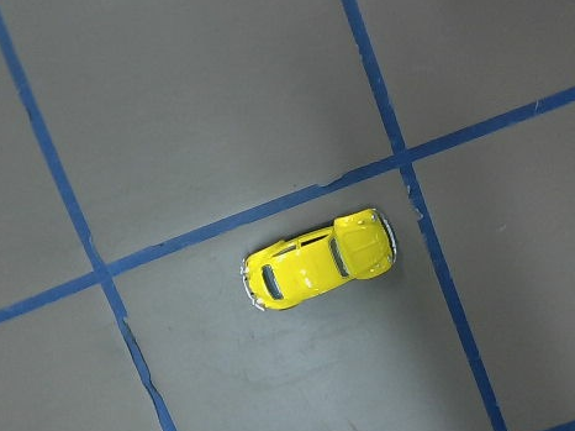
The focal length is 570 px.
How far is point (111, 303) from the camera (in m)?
0.410
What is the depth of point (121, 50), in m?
0.381
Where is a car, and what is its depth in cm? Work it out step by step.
Location: (296, 269)
Edges: (308, 232), (329, 289)
Apparent size = √((329 - 308)² + (289 - 232)²) = 61 px
Physical size ≈ 4.2 cm
Distance = focal length × physical size / apparent size = 570 × 4.2 / 61 = 39.2 cm
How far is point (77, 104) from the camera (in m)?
0.388
